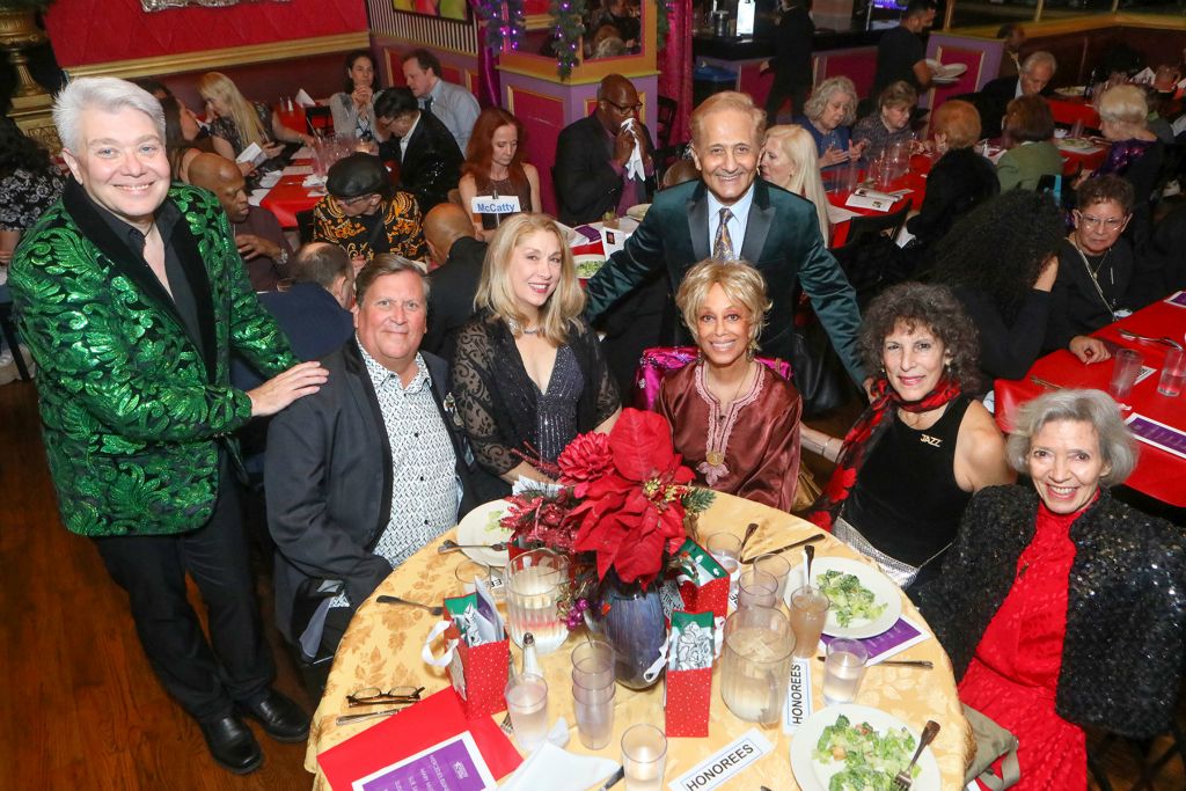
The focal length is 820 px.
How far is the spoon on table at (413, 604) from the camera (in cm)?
191.0
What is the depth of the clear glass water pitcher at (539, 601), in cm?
173.2
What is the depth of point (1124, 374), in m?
2.74
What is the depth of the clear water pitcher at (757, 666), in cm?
156.5
